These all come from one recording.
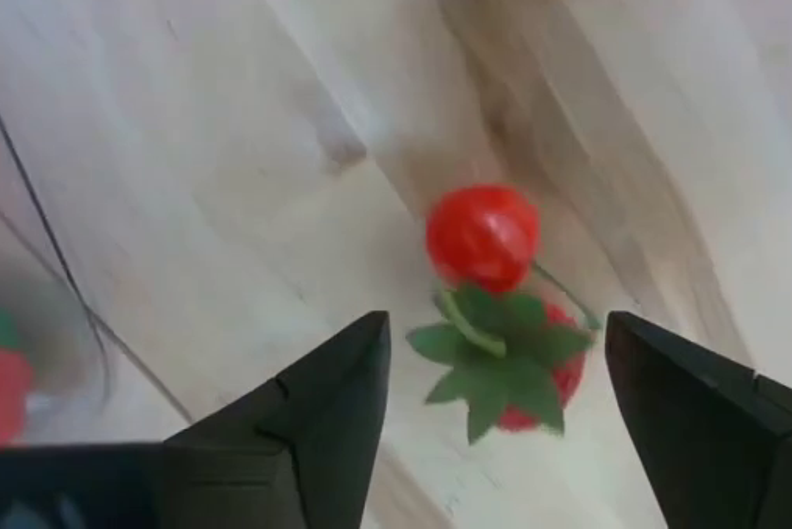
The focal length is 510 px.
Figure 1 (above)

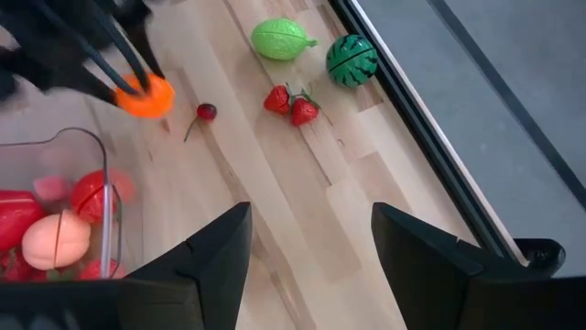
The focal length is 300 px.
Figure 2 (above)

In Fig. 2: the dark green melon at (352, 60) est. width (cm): 5.8
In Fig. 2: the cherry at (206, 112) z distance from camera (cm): 34.8
